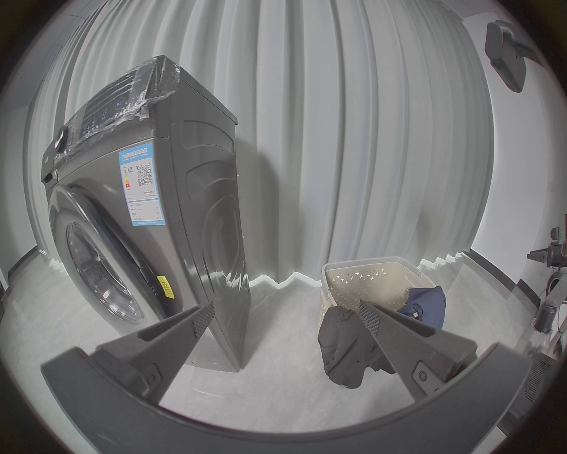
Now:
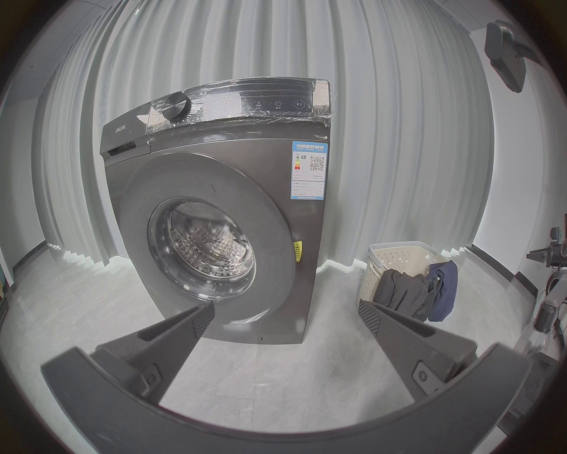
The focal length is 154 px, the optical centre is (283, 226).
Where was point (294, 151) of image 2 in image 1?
[121, 165]
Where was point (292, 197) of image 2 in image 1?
[134, 223]
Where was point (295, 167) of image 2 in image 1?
[125, 184]
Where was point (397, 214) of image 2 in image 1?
[377, 218]
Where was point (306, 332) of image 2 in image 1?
[247, 360]
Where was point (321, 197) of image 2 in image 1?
[160, 221]
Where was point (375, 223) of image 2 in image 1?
[347, 230]
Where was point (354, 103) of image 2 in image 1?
[313, 87]
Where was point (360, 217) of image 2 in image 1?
[326, 224]
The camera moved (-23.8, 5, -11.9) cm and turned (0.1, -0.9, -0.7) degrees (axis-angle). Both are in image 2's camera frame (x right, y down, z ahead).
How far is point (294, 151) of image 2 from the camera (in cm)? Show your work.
Match in image 1: (121, 165)
Lens distortion: too large to triangulate
Depth ≈ 26.2 cm
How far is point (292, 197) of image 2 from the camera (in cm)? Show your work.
Match in image 1: (134, 223)
Lens distortion: too large to triangulate
Depth ≈ 29.8 cm
